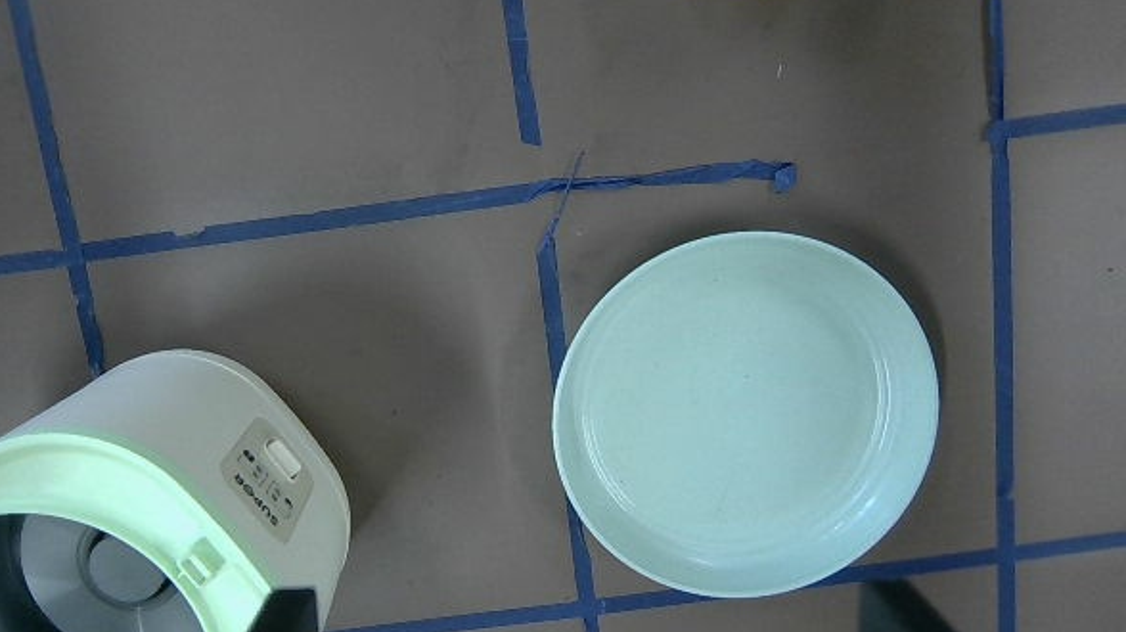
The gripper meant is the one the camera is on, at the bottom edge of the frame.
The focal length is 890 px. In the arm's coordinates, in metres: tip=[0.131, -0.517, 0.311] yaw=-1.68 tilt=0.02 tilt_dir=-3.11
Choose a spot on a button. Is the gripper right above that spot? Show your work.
Button: pixel (280, 454)
Where the gripper would land: (540, 315)
Error right in the image: about -0.118 m
Error up in the image: about -0.047 m
Image right, in the arm's axes = (cos(yaw), sin(yaw)) = (cos(-1.68), sin(-1.68)) = (-0.109, -0.994)
Image up, in the arm's axes = (-sin(yaw), cos(yaw)) = (0.994, -0.109)
Move = error right * image right + error up * image up = -0.118 * (-0.109, -0.994) + (-0.047) * (0.994, -0.109) = (-0.034, 0.122) m
Target = tip + move = (0.131, -0.517) + (-0.034, 0.122) = (0.097, -0.395) m
Length of the move = sqrt((-0.034)^2 + 0.122^2) = 0.127 m
Lined up (within 0.02 m)? 0.127 >= 0.02, so no
